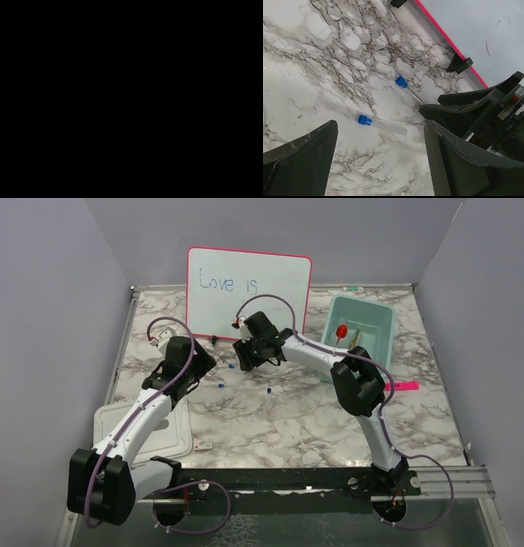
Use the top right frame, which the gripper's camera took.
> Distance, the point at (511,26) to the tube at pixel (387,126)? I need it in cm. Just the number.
24.0
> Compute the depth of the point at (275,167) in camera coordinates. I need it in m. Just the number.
0.064
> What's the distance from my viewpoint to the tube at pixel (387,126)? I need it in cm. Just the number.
29.0
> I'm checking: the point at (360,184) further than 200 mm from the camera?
Yes
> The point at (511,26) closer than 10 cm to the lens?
No
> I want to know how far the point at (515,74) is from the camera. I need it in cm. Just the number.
22.3
